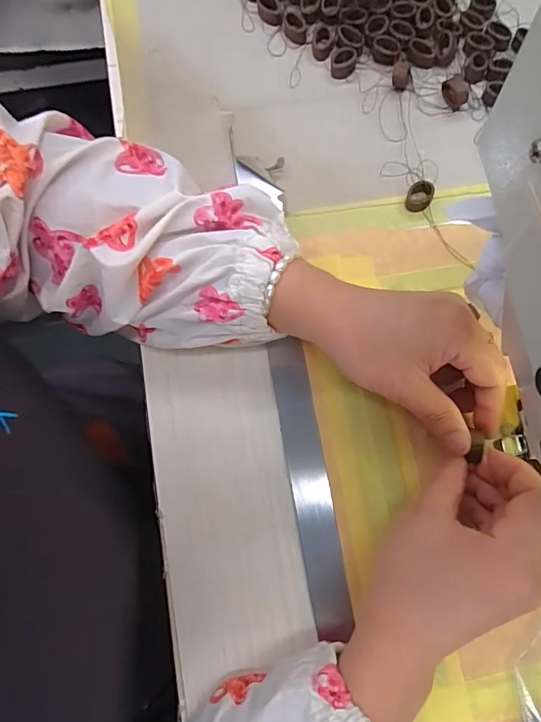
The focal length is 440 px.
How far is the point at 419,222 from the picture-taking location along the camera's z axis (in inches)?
11.49

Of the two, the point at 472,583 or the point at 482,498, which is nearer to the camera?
the point at 472,583

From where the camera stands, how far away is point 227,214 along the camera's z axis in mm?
234

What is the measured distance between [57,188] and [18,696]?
222 millimetres

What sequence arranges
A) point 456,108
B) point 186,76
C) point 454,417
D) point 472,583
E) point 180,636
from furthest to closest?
1. point 186,76
2. point 456,108
3. point 180,636
4. point 454,417
5. point 472,583

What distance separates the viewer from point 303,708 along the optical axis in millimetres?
181

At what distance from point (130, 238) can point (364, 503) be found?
19.0 cm

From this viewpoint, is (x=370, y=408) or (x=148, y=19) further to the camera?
(x=148, y=19)

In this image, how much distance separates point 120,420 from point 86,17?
51.3cm

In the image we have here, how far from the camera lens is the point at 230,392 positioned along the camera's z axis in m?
0.28

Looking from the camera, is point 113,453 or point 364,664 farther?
point 113,453

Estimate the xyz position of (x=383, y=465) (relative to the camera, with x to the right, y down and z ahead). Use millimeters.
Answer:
(71, 65, 254)

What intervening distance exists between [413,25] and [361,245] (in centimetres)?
17.7

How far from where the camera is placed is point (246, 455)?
10.69 inches

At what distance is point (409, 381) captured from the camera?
0.717 ft

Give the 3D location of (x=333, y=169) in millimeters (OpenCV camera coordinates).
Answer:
(48, -130, 309)

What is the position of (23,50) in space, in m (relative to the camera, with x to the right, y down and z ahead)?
(-0.300, -0.391, 0.661)

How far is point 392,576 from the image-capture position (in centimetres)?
19.5

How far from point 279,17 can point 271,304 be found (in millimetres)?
246

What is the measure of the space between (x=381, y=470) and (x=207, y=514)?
0.11m

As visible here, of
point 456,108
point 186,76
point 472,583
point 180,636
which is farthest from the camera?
point 186,76

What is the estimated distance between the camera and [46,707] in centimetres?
18.4

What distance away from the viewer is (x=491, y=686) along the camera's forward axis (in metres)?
0.21
